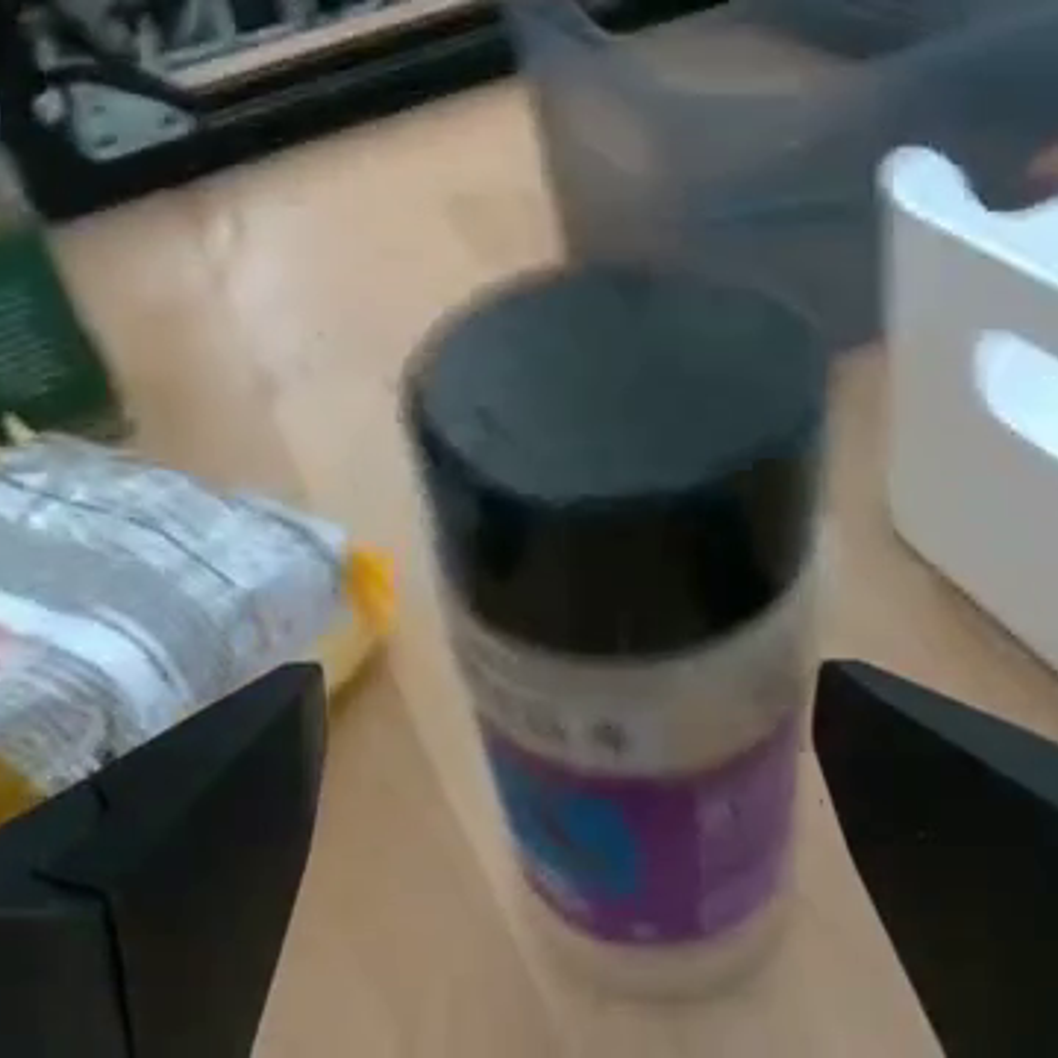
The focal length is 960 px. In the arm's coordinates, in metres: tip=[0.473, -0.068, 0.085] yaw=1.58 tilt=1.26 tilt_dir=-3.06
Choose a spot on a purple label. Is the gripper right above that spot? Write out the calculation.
Purple label: pixel (653, 844)
Going straight down, the gripper lands at: (566, 697)
Gap right in the image ≈ 0.008 m
Gap up in the image ≈ -0.004 m
Image right, in the arm's axes = (cos(yaw), sin(yaw)) = (cos(1.58), sin(1.58)) = (-0.009, 1.000)
Image up, in the arm's axes = (-sin(yaw), cos(yaw)) = (-1.000, -0.009)
Move = gap right × image right + gap up × image up = 0.008 × (-0.009, 1.000) + (-0.004) × (-1.000, -0.009) = (0.004, 0.008) m
New position = tip + move = (0.473, -0.068) + (0.004, 0.008) = (0.477, -0.060) m
Length of the move = √(0.004² + 0.008²) = 0.009 m
Lined up (within 0.02 m)? 0.009 < 0.02, so yes
